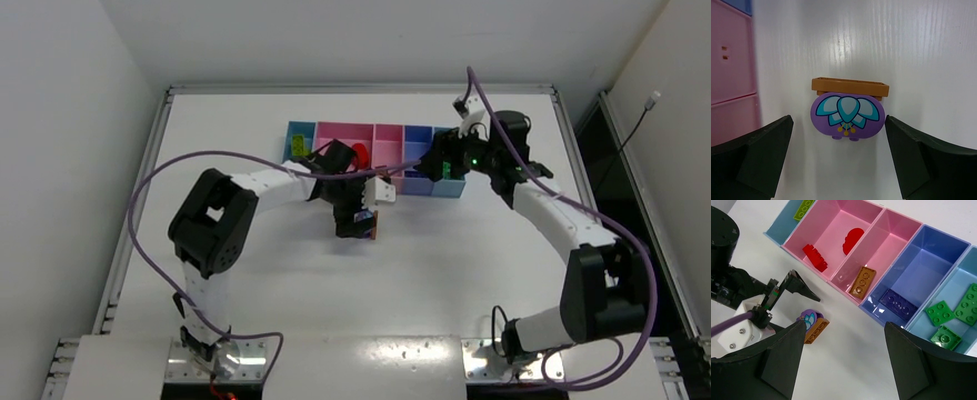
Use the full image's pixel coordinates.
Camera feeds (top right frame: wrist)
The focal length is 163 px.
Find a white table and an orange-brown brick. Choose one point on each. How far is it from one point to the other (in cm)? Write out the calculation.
White table: at (927, 50), depth ≈ 15.3 cm
Orange-brown brick: at (850, 86), depth ≈ 13.4 cm
Offset in the image plane ≈ 8.2 cm
Depth offset = 15.3 - 13.4 = 1.9 cm
Straight-line distance = sqrt(offset in the image plane^2 + depth offset^2) = sqrt(8.2^2 + 1.9^2) = 8.4 cm
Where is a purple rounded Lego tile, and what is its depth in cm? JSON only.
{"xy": [847, 115], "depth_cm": 13.6}
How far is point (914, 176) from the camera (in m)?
0.090
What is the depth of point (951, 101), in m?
0.160
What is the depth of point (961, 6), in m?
0.145
